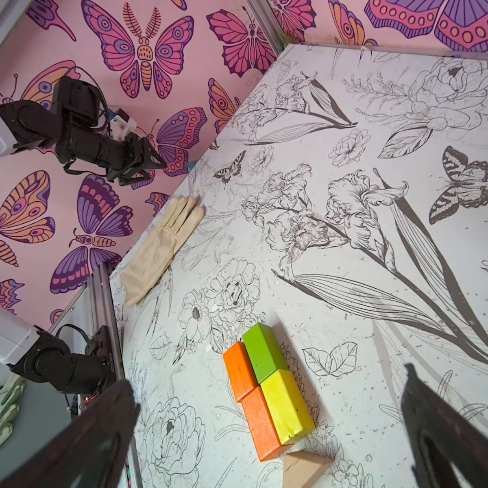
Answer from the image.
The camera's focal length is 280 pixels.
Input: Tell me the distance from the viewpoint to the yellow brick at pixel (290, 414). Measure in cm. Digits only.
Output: 28.2
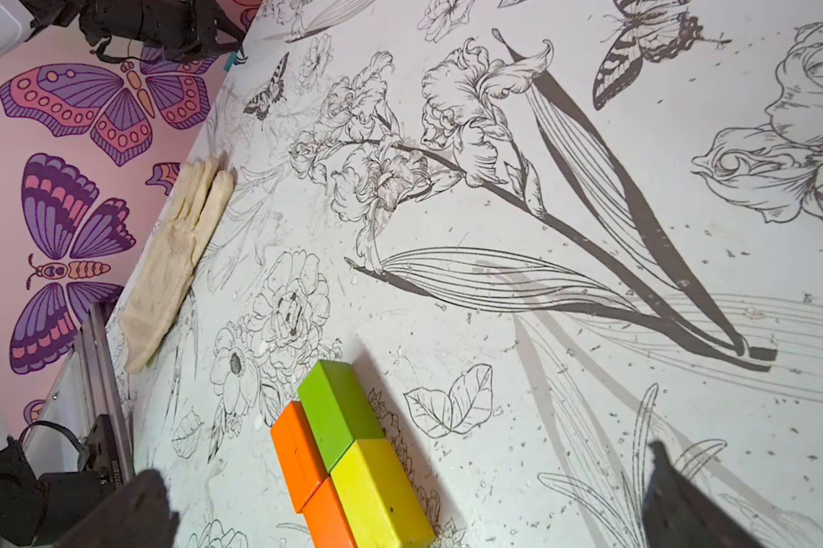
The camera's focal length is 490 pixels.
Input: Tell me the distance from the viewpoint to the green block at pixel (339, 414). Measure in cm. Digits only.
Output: 30.6
